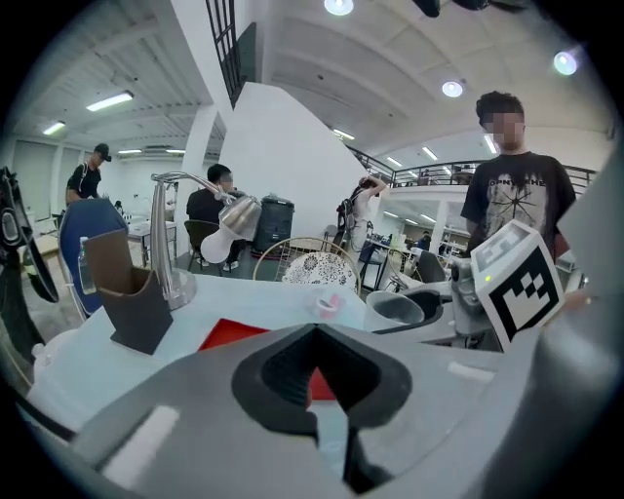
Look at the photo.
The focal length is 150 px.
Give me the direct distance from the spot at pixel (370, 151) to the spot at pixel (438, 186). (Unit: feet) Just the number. 11.0
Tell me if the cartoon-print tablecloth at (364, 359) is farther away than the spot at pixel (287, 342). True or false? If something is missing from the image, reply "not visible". not visible
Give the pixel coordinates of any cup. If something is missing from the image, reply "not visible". (394, 309)
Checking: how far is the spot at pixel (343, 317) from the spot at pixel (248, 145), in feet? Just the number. 10.8
